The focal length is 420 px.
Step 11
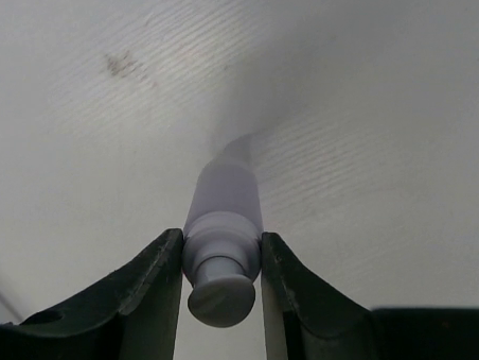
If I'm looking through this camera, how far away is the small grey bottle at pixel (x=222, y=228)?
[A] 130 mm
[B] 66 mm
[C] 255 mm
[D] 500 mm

[A]

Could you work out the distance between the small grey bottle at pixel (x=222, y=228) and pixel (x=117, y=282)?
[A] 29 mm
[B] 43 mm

[B]

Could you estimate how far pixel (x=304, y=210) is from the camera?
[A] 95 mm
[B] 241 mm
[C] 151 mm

[B]

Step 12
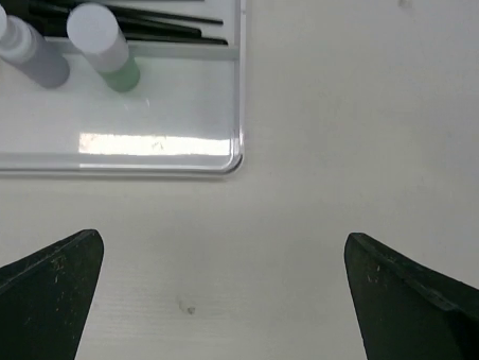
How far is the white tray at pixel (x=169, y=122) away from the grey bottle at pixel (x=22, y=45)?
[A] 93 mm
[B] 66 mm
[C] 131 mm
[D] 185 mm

[C]

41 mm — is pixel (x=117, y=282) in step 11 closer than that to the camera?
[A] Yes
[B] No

[B]

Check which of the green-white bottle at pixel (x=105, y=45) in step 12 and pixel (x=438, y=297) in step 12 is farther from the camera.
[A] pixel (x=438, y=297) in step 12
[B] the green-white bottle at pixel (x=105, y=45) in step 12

[B]

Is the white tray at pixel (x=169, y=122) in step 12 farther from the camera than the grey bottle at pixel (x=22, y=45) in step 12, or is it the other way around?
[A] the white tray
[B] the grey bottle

[A]

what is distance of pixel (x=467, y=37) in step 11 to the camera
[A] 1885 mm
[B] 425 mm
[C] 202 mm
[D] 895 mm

[C]

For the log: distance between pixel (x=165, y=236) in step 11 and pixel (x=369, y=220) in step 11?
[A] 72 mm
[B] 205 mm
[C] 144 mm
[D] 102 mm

[C]

